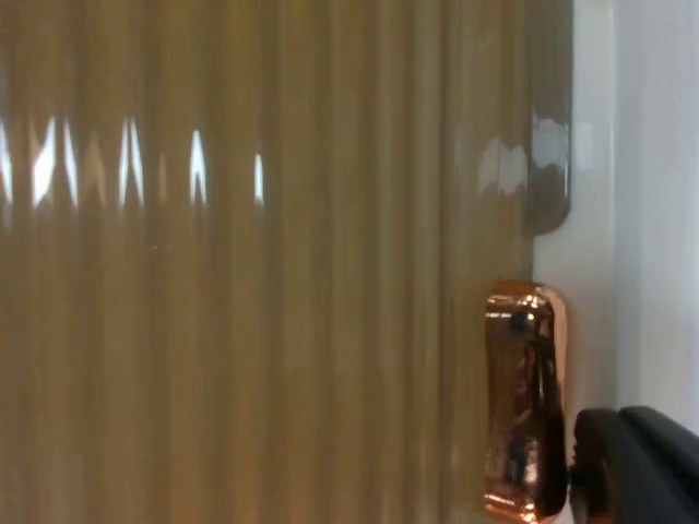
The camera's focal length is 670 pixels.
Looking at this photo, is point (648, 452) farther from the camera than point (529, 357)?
No.
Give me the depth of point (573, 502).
11.9 cm.
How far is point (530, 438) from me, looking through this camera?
12.3 cm.
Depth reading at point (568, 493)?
12.2 cm.
